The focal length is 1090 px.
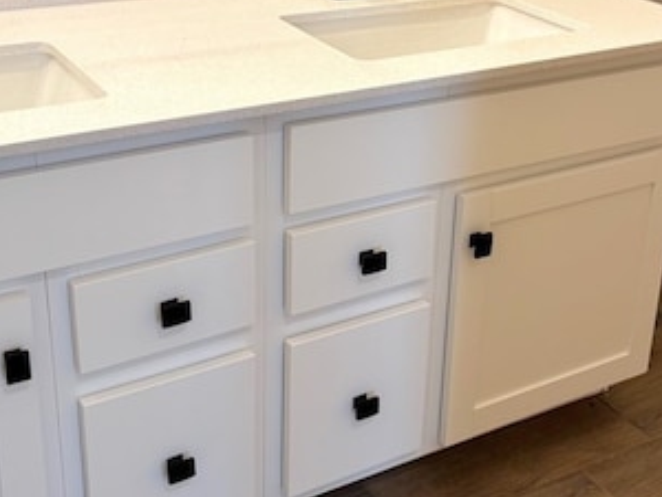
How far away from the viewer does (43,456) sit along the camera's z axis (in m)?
1.52

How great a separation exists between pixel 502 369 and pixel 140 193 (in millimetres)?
808

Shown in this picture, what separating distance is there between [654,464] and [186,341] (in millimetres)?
1031

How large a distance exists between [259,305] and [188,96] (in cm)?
35

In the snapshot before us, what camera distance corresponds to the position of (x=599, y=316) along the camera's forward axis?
6.63 ft

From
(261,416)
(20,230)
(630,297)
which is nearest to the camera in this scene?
(20,230)

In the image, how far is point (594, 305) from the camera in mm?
1997

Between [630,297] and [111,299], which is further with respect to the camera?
[630,297]

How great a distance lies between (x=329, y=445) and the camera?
180cm

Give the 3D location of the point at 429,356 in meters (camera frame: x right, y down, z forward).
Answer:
(0.17, 0.18, 1.84)

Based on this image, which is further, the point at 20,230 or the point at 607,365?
the point at 607,365

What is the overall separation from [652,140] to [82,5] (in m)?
1.00

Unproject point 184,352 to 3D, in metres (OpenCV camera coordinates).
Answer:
(-0.21, 0.15, 1.58)

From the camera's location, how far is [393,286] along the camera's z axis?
1.73 metres

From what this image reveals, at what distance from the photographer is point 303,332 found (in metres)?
1.68

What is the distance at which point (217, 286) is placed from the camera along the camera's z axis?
155cm

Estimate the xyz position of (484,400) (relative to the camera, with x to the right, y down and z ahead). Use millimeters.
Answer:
(272, 268, 1947)

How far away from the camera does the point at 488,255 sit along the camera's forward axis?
1797 mm

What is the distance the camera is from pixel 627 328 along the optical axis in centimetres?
208

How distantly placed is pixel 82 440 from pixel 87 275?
252 millimetres

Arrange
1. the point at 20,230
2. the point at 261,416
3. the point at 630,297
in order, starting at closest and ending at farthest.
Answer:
the point at 20,230 → the point at 261,416 → the point at 630,297

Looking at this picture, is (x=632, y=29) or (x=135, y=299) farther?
(x=632, y=29)

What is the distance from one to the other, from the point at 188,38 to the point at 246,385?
0.53 meters
